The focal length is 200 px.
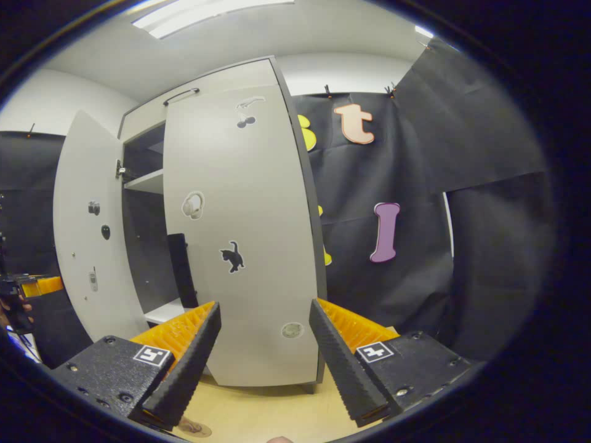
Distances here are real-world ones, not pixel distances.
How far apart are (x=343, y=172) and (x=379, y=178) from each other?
15.8 centimetres

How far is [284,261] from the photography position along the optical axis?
0.32 m

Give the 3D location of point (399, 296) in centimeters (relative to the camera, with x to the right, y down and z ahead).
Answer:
(49.8, 37.8, 74.9)

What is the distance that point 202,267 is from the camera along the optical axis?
1.038 ft

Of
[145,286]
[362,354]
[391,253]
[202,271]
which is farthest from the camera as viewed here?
[391,253]

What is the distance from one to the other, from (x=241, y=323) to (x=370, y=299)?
66.1 centimetres

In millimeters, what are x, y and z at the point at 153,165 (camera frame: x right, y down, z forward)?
(-448, -213, 487)

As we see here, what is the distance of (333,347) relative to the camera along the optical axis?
0.09 metres

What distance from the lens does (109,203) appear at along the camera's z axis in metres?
0.31

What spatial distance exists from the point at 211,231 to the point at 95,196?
1.049ft

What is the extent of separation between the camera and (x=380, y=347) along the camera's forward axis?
0.07m

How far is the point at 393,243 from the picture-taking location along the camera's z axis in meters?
0.76

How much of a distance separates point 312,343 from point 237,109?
1.826 feet

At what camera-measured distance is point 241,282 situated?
31.8cm

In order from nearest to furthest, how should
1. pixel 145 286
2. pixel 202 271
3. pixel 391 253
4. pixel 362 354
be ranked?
1. pixel 362 354
2. pixel 202 271
3. pixel 145 286
4. pixel 391 253

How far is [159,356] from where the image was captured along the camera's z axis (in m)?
0.05

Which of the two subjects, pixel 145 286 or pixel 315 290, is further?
pixel 145 286

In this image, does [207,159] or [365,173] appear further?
[365,173]

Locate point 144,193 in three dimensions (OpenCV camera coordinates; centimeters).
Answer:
(-43.9, -10.0, 44.8)

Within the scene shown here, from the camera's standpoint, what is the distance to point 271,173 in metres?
0.33

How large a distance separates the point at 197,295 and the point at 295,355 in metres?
0.25

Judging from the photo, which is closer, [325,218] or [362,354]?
[362,354]

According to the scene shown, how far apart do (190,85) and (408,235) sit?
0.98 meters
